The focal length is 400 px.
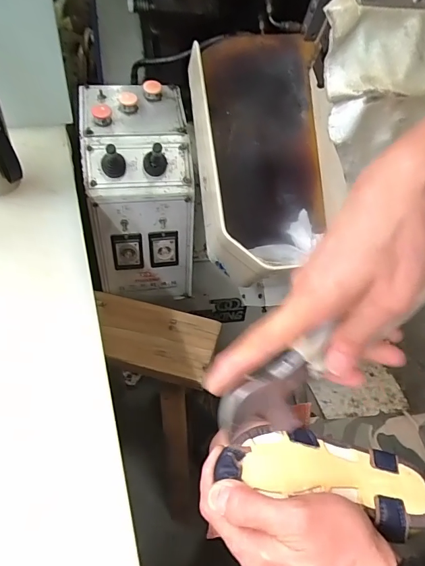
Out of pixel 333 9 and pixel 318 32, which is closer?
pixel 333 9

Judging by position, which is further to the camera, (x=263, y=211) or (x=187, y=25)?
(x=187, y=25)

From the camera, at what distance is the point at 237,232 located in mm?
719

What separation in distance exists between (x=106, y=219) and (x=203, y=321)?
0.877 feet

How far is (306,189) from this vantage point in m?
0.73

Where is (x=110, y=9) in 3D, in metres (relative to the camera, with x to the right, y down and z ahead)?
(-0.243, -0.655, 0.948)

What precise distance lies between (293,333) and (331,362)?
35 millimetres

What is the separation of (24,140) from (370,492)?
2.416ft

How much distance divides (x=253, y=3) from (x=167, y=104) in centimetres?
26.1

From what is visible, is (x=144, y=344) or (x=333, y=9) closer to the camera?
(x=333, y=9)

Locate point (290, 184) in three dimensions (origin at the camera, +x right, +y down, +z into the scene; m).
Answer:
(0.144, -0.181, 0.729)

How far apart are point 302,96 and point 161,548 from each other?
1.02m

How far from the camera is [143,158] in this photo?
2.286 feet

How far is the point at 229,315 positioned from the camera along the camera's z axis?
1164mm

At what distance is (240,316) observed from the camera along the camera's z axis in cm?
117.9

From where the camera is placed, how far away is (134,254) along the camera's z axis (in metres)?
0.77

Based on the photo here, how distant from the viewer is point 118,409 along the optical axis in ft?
3.91

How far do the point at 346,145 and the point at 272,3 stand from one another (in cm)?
45.7

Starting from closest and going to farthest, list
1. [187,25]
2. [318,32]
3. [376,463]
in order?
1. [376,463]
2. [318,32]
3. [187,25]

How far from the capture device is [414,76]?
42.8 centimetres

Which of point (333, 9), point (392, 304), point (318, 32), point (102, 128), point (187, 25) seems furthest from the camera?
point (187, 25)

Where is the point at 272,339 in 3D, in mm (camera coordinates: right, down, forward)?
(36, 34, 237)

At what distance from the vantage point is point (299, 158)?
732 millimetres
